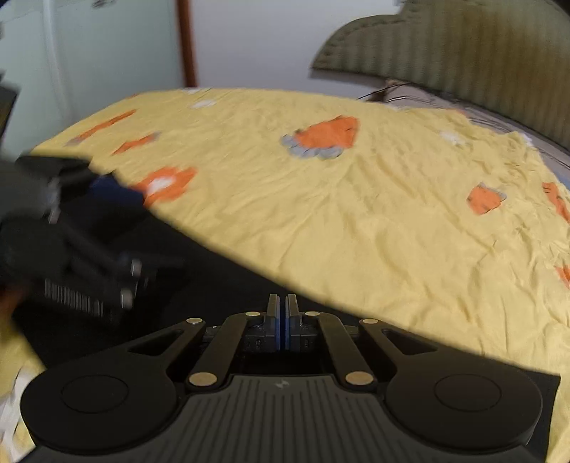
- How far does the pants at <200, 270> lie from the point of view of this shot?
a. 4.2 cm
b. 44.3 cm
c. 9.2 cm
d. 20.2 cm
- d
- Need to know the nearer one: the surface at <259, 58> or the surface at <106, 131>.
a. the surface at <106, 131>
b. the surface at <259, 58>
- a
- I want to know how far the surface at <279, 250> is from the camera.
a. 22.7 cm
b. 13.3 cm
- a
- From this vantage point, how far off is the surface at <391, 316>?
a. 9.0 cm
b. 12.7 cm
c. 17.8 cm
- c
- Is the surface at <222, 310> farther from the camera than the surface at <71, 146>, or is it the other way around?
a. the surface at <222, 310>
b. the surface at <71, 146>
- b
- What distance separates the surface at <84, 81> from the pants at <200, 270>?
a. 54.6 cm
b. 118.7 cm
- b
